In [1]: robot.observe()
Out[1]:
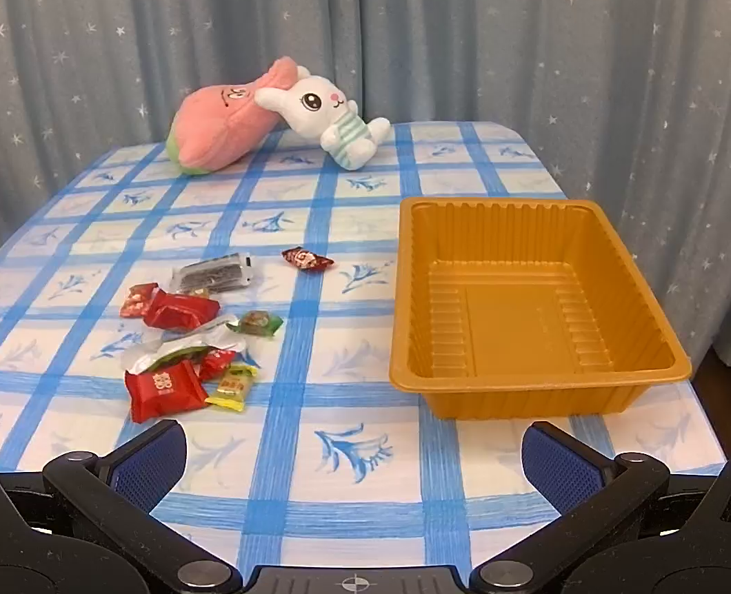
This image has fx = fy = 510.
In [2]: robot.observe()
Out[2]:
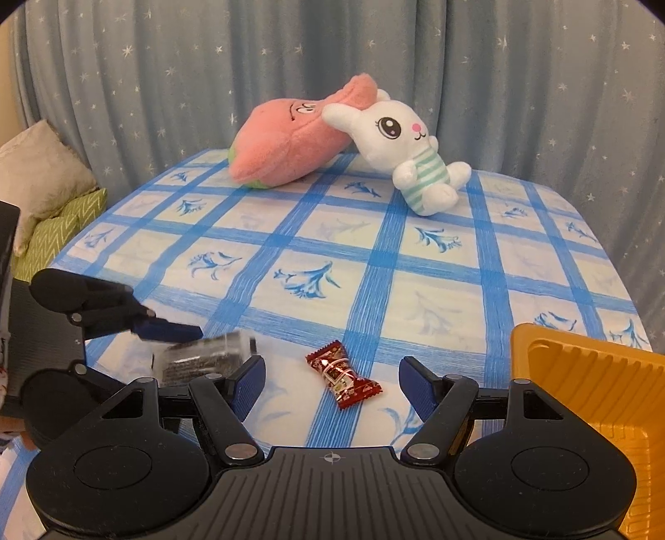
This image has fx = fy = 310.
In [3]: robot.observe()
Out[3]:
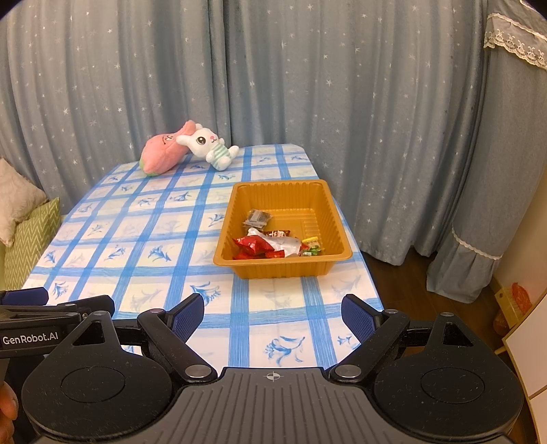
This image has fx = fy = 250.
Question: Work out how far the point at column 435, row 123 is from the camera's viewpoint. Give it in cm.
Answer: 89 centimeters.

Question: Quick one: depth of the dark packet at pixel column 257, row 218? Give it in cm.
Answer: 52 centimeters.

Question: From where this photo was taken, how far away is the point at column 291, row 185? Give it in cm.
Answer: 57 centimeters.

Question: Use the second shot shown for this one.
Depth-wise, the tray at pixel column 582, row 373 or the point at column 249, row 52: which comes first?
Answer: The tray at pixel column 582, row 373.

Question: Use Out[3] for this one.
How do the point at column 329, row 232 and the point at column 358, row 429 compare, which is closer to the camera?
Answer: The point at column 358, row 429.

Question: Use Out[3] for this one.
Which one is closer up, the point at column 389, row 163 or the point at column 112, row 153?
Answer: The point at column 112, row 153.

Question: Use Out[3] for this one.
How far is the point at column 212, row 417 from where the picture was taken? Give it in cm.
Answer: 4 centimeters.

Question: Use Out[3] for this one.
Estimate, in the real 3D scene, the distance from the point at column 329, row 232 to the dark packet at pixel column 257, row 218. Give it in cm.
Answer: 15 centimeters.

